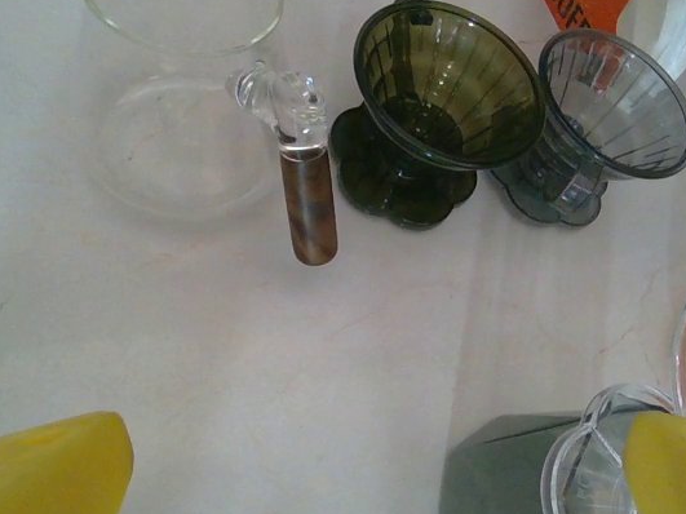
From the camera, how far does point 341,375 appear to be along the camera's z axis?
0.864ft

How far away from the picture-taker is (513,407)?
11.00 inches

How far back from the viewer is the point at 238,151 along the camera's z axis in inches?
11.77

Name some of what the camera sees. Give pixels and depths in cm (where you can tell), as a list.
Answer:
- glass server [184, 69]
- brown handle [313, 205]: 22.4 cm

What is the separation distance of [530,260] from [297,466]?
189mm

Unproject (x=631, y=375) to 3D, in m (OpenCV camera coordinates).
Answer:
(0.180, 0.074, 0.307)

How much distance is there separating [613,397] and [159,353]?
198 millimetres

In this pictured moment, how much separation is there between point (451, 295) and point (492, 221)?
64 millimetres

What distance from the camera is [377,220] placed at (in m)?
0.304

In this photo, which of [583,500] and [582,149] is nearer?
[583,500]

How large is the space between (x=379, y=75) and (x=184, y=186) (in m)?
0.123

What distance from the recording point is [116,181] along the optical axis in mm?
274

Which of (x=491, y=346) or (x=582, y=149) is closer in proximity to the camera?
(x=582, y=149)

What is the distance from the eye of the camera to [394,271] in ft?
0.964

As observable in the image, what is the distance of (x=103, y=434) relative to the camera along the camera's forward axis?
89 millimetres

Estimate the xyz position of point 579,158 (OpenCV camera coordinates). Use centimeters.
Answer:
(12.7, -5.3, 26.4)

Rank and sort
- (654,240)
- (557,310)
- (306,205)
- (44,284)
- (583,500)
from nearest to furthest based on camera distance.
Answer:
(583,500), (306,205), (44,284), (557,310), (654,240)

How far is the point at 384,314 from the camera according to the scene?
0.282 meters
